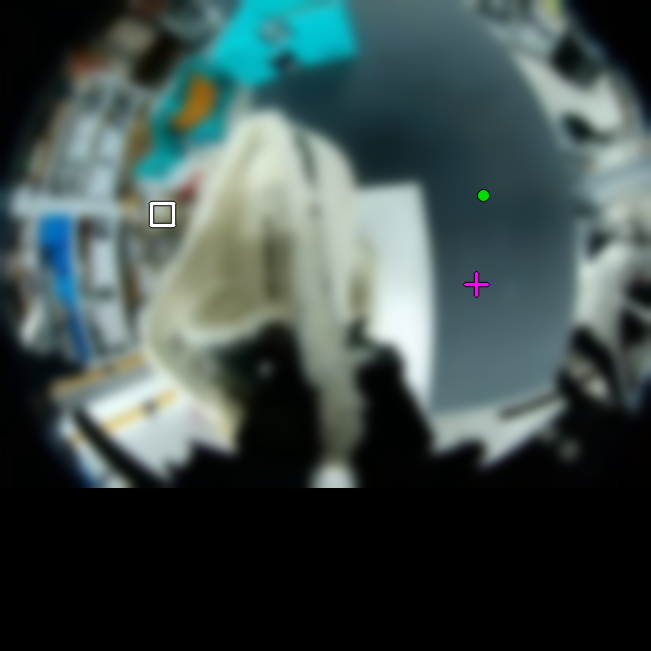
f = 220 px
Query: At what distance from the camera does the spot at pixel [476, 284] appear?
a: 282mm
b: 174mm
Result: a: 282mm
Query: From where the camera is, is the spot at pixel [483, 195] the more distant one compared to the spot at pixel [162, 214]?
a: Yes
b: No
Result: b: No
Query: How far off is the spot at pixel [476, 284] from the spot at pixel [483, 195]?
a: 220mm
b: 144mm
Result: b: 144mm
